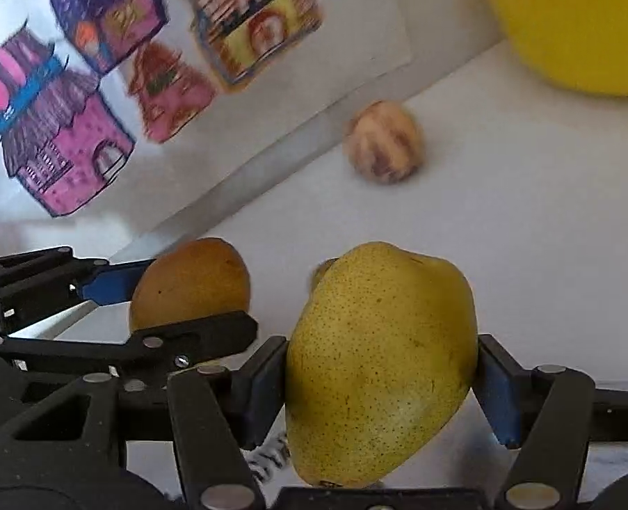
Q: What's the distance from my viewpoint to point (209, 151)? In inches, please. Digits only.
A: 12.4
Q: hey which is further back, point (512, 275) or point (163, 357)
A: point (512, 275)
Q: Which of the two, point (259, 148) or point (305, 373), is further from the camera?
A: point (259, 148)
